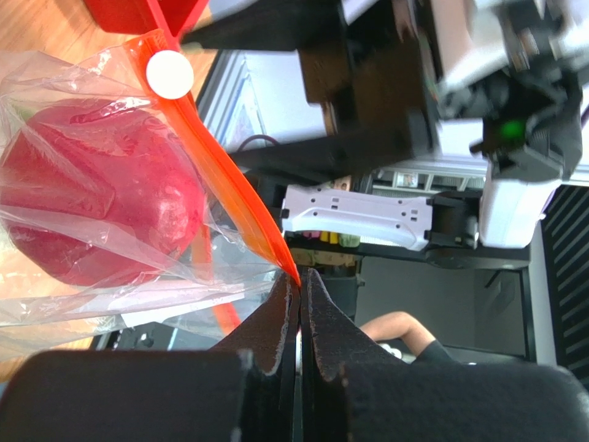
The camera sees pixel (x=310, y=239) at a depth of 4443 mm.
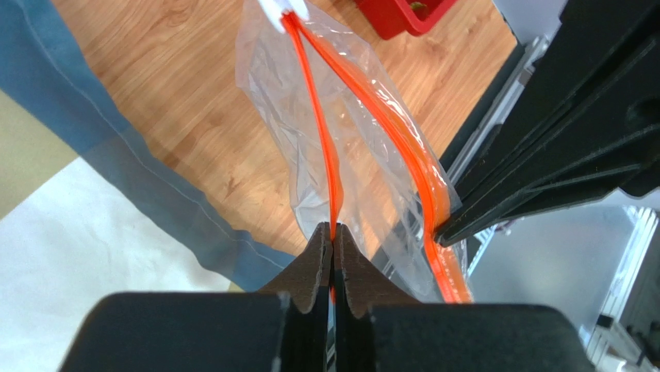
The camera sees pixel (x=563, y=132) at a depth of 110 mm.
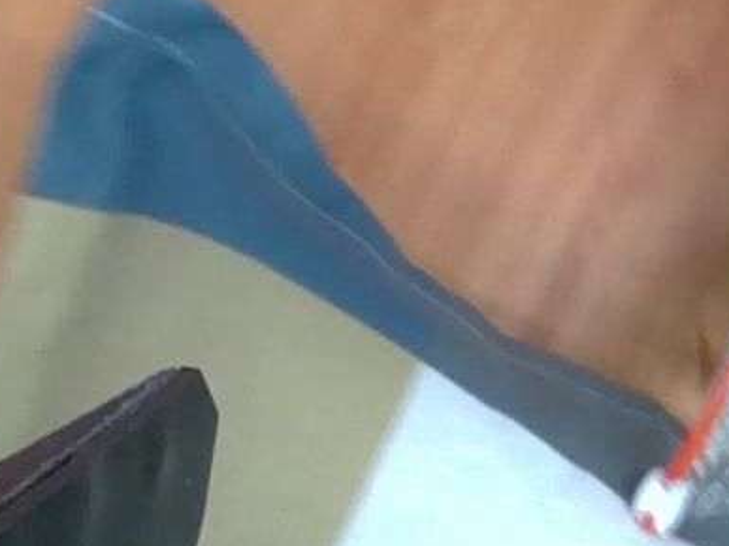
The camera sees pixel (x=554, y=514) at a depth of 328 mm.
